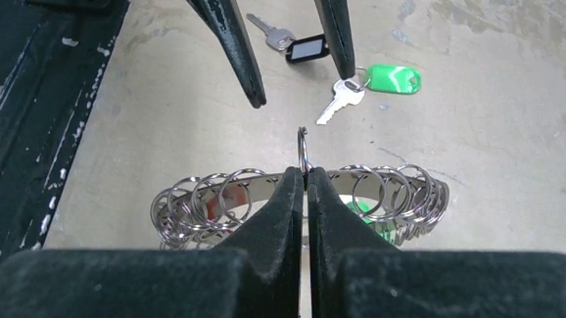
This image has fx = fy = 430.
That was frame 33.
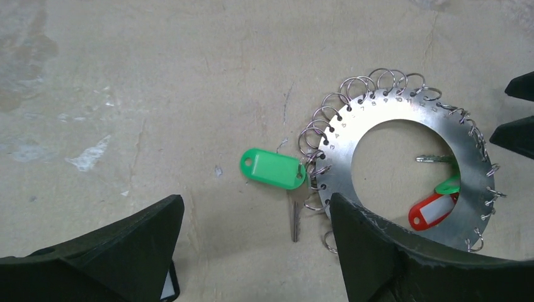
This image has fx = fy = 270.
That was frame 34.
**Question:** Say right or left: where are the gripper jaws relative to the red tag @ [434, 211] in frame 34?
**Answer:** Left.

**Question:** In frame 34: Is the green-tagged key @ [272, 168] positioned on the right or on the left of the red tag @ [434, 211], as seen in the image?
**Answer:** Left.

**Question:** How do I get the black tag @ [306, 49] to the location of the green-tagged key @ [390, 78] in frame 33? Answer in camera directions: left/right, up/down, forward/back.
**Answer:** Right: 0.07 m / down: 0.02 m / back: 0.00 m.

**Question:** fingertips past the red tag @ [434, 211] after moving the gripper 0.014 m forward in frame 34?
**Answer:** No.

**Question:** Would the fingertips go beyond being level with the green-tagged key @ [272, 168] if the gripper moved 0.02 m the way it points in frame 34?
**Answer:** No.

